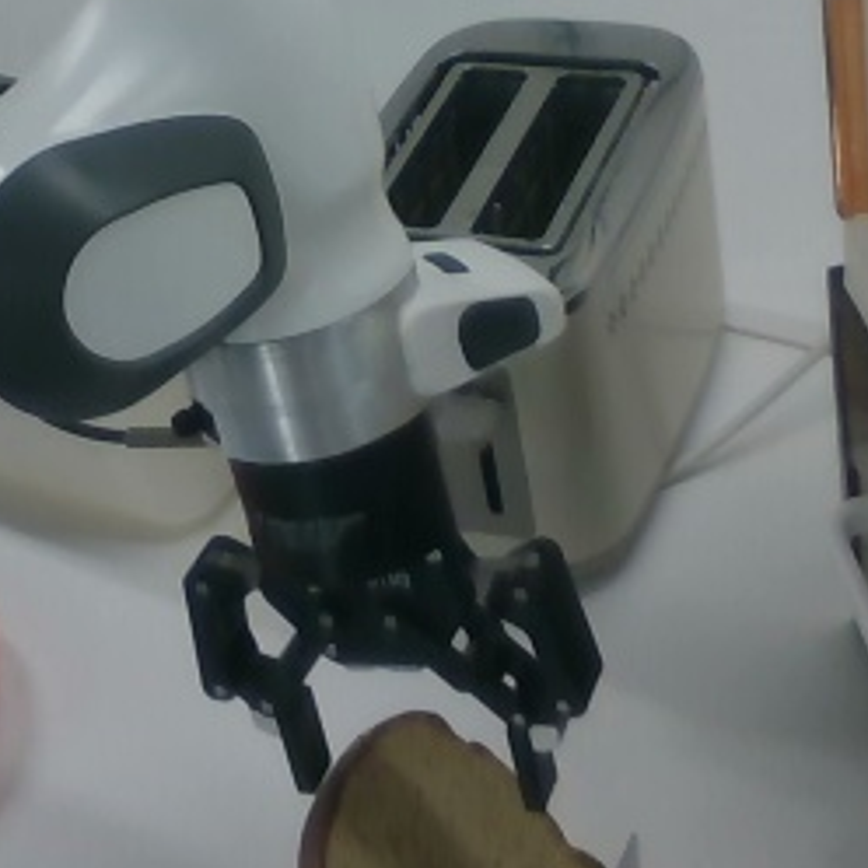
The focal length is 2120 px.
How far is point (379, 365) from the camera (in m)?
0.704
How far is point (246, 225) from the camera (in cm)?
64.8
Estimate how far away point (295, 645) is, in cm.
78.1
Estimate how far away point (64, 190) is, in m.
0.621
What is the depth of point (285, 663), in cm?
78.7
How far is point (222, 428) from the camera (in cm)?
72.1
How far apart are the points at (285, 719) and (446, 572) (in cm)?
10.5
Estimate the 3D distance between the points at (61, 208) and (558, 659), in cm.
26.2
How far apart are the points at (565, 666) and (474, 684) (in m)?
0.034
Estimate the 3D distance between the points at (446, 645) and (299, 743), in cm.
9.1
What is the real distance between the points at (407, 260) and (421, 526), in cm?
9.4
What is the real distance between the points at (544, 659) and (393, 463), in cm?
9.3
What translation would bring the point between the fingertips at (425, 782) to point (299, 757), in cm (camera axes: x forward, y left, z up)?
0.6, 4.8, 0.8
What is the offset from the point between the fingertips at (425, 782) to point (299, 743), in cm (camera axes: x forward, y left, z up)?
0.5, 4.8, 1.3
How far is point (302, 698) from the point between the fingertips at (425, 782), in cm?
5.5
